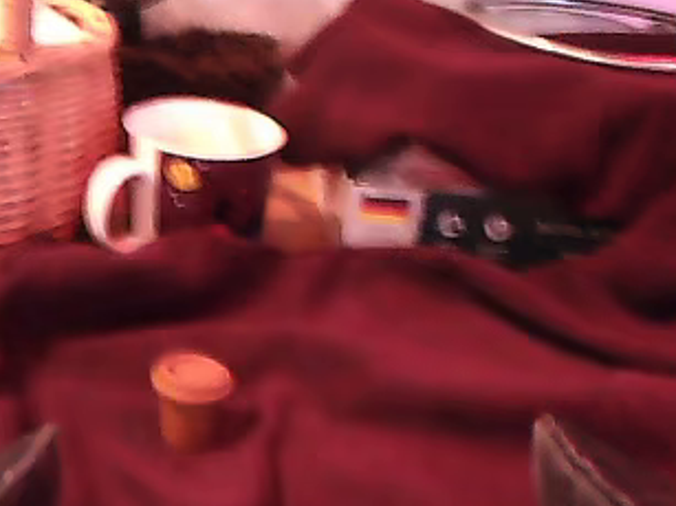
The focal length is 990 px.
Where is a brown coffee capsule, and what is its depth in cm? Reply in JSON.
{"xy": [194, 383], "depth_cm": 38.1}
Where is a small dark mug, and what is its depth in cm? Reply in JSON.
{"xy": [199, 159], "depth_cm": 48.6}
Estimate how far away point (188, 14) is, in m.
0.717
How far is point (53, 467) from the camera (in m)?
0.128
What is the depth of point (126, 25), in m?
0.653
